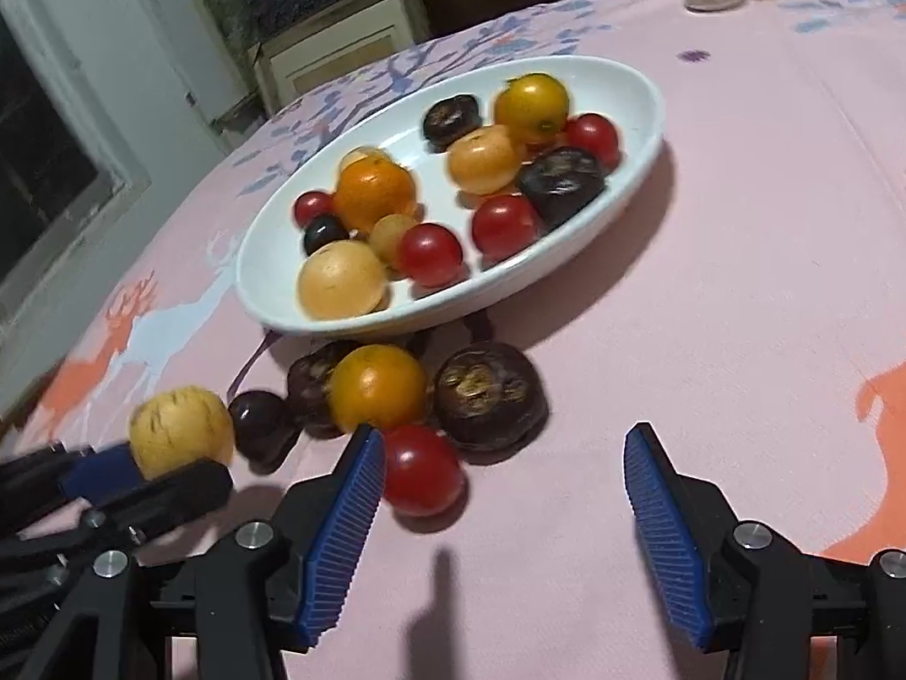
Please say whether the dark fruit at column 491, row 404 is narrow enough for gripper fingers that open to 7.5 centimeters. Yes
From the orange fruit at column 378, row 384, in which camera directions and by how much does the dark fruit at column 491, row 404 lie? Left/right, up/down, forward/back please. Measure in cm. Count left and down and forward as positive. (-3.9, 0.4, -0.8)
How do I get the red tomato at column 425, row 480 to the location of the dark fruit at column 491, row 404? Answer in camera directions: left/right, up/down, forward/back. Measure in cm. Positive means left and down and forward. (-1.9, -2.1, 1.5)
